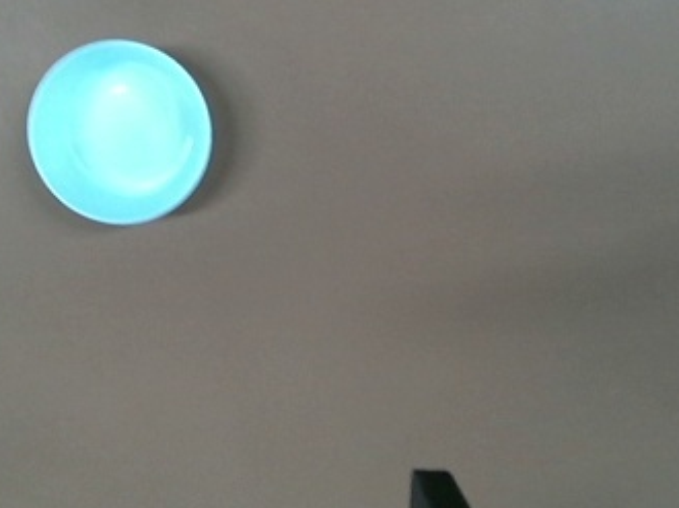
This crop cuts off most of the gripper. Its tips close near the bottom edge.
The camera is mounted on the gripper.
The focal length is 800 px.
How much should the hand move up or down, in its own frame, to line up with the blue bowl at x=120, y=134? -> It's 58 mm up.
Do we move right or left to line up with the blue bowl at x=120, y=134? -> Looks like left.
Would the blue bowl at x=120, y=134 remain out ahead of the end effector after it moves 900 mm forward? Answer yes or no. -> No.
